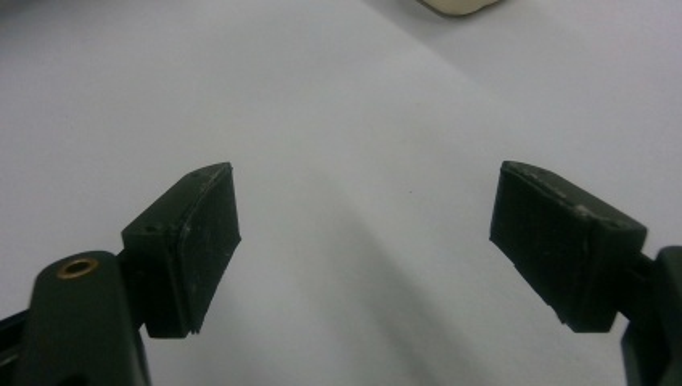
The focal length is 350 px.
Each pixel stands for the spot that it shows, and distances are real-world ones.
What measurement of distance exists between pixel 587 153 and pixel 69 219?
0.261 metres

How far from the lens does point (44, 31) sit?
0.256 metres

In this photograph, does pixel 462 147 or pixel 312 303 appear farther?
pixel 462 147

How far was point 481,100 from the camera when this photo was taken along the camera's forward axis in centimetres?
20.1

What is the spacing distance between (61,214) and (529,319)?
0.718 feet

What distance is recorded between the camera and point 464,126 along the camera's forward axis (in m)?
0.191

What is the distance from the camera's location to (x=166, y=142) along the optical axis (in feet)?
0.638

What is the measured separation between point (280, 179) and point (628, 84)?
20.8 centimetres

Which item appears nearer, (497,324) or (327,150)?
(497,324)

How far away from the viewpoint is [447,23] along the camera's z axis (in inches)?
9.50

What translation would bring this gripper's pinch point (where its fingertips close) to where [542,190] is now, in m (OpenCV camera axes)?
(0.040, -0.007, -0.029)

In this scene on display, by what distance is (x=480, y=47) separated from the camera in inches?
8.90

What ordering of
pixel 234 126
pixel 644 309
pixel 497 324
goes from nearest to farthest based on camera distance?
pixel 644 309
pixel 497 324
pixel 234 126

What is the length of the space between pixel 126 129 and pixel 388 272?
169mm

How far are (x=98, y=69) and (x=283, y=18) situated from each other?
0.129 m

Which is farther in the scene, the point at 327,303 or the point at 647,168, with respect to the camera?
the point at 647,168

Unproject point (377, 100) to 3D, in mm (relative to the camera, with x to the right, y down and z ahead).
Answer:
(21, -54, 204)

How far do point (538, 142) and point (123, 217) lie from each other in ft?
0.701

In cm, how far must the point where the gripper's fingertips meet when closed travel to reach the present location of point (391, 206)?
5.6

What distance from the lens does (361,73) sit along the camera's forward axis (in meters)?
0.217

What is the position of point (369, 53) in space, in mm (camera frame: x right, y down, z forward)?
(19, -90, 227)

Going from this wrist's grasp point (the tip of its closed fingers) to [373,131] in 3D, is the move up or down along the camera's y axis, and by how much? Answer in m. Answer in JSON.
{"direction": "up", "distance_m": 0.040}

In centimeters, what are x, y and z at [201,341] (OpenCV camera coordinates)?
(-5.5, 5.9, 13.8)

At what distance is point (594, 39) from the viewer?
0.226 meters

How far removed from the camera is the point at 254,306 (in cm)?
14.4

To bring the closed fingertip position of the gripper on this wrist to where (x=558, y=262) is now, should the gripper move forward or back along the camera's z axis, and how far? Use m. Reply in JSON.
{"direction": "back", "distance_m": 0.033}

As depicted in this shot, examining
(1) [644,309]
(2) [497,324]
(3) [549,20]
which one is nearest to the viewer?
(1) [644,309]
